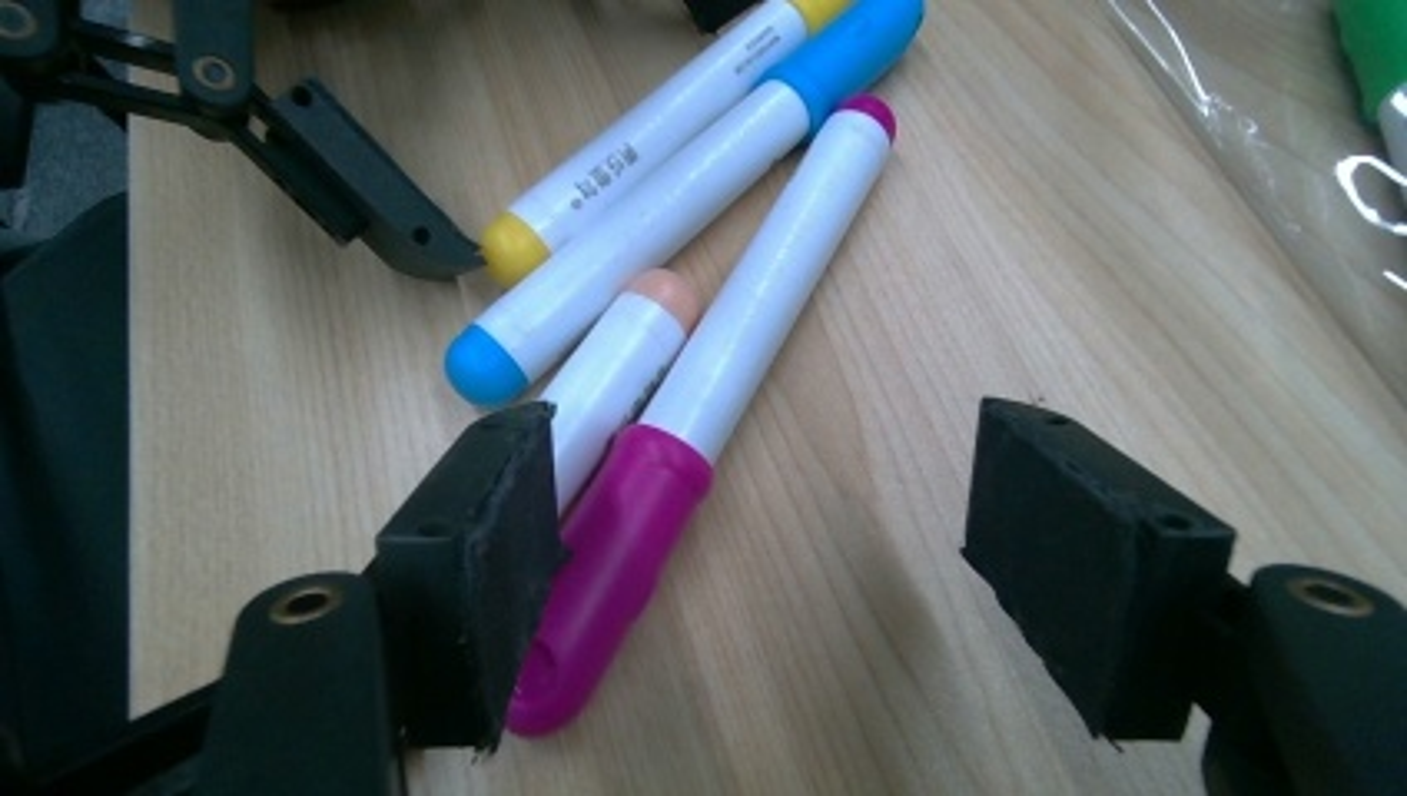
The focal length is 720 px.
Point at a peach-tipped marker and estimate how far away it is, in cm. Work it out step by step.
Position in the image: (622, 376)
Edges: (572, 360), (639, 409)
Apparent size = √((639 − 572)² + (409 − 360)²) = 83 px
Real size ≈ 1.4 cm
Distance from the camera = focal length × real size ÷ apparent size = 720 × 1.4 ÷ 83 = 12.1 cm
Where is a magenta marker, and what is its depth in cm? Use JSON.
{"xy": [715, 399], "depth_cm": 11.7}
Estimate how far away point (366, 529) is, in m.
0.123
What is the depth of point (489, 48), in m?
0.179
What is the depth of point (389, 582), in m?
0.062
